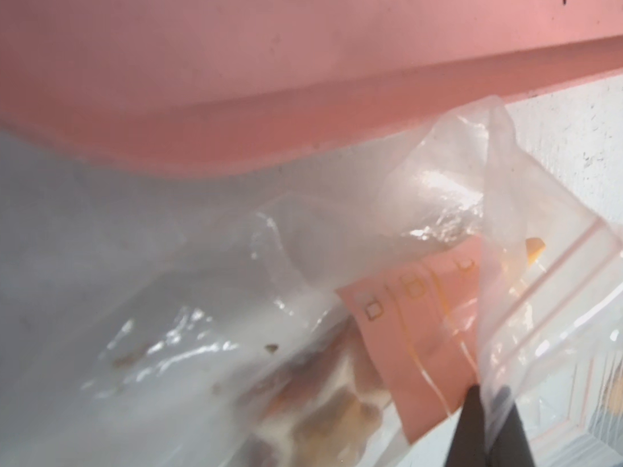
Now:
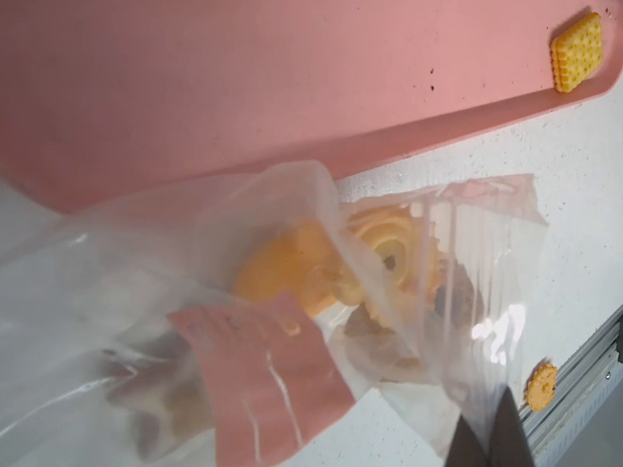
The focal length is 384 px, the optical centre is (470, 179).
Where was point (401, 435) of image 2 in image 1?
hidden
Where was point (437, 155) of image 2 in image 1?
[555, 100]
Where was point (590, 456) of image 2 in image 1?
out of view
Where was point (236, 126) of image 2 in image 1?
[305, 23]
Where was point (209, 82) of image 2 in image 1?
out of view
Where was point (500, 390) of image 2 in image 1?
on the gripper
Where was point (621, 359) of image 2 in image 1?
out of view
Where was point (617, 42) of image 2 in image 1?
out of view
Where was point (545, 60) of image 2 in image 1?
out of view
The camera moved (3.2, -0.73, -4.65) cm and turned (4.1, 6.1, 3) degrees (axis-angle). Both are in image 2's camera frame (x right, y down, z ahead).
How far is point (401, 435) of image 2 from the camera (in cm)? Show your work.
Same point in image 1: hidden, so can't triangulate
Depth by eye ≈ 23.4 cm
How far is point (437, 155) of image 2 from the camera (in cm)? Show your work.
Same point in image 1: (555, 100)
Lens distortion: small
With the camera's turn undone = (555, 100) rotated by (-4.1, -6.1, -3) degrees = (509, 126)
Parallax in x = 509 - 437 = 72 px
Pixels from centre = 509 - 470 = 39 px
Depth = (focal length × move right - pixels from centre × move ahead) / parallax = (384 × 3.2 - 39 × (-4.65)) / 72 = (1228.8 - (-181.35)) / 72 = 1410.15 / 72 = 19.6 cm
